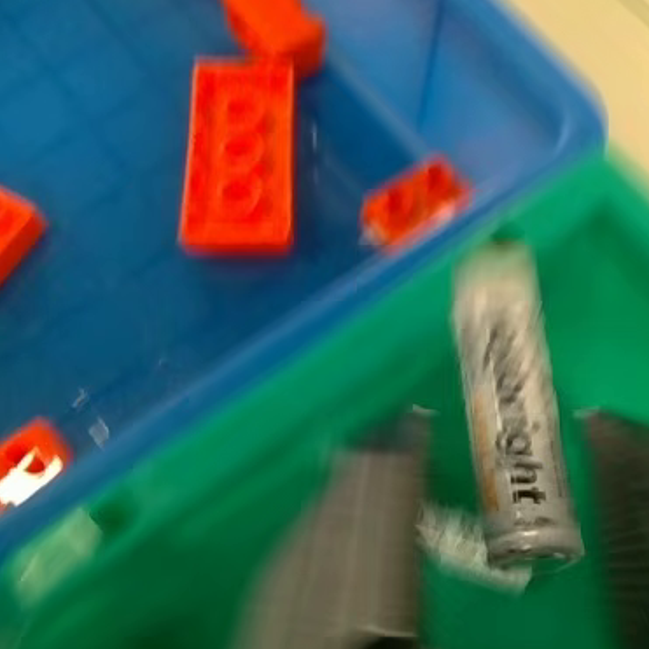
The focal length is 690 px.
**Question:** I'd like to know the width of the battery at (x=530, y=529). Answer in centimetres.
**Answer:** 1.6 centimetres

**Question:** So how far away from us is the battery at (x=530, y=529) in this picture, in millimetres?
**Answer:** 102 millimetres

